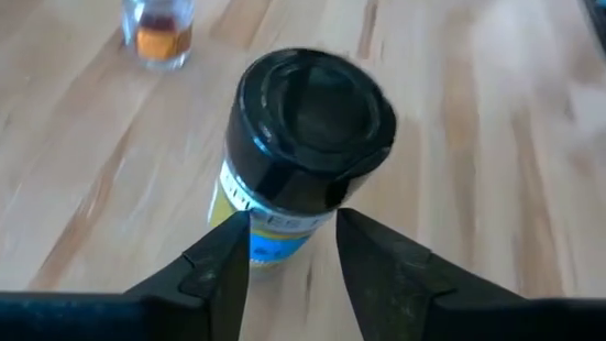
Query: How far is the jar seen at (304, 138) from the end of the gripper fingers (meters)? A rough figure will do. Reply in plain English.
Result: Measured at the fingertips, my distance to the jar seen at (304, 138) is 0.03 m.
